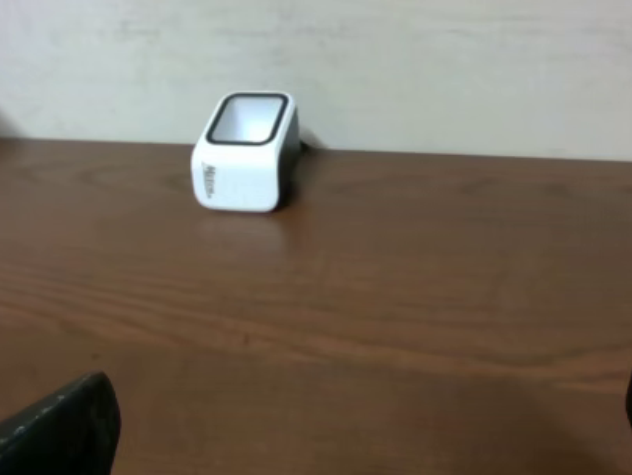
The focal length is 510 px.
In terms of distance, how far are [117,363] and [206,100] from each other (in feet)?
1.25

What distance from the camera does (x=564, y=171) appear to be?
0.54m

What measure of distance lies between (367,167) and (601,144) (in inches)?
10.61

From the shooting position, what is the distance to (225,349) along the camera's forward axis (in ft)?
1.17

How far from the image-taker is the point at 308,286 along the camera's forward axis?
15.99 inches

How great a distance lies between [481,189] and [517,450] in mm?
311

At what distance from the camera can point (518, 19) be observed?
0.50 meters

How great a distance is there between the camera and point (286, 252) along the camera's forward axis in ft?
1.48

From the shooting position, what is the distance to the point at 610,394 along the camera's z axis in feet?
0.95

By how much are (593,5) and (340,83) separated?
277mm

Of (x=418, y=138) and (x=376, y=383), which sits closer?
(x=376, y=383)

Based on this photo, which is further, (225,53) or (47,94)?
(47,94)

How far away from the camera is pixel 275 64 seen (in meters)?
0.59

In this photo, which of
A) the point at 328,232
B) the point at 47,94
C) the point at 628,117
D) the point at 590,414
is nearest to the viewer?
the point at 590,414

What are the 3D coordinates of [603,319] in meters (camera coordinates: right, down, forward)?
(0.204, 0.058, 0.344)

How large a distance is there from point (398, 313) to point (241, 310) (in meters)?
0.12

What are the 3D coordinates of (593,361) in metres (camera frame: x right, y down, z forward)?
(0.180, 0.080, 0.313)

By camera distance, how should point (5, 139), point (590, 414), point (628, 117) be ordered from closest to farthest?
point (590, 414) → point (628, 117) → point (5, 139)

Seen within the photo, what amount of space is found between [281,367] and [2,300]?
245 millimetres

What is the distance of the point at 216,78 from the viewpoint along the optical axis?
0.62 meters

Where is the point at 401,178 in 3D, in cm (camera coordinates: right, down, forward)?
(9.7, -6.5, 55.7)

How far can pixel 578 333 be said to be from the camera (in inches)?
13.17
